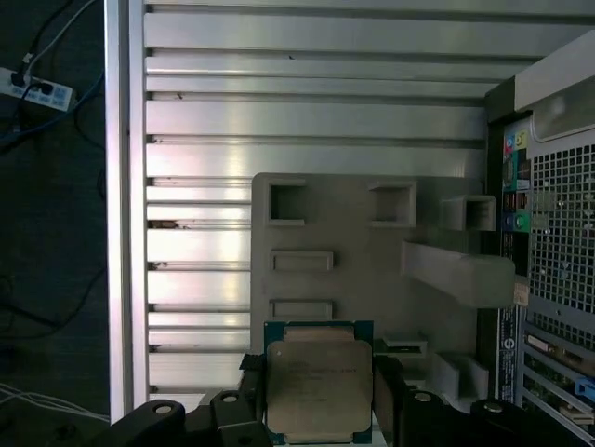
Is the distance from the camera to pixel (x=44, y=383) greater than the distance to pixel (x=556, y=42)? Answer yes or no.
Yes
Does the gap between the lens and pixel (x=265, y=259) exceed 6 inches? Answer yes or no.
Yes
How far does pixel (x=270, y=428) lie from the point of view of this shot, in inches?
5.7 inches
how far is pixel (x=138, y=99) from pixel (x=513, y=211) in real life
Answer in inches.
13.8 inches
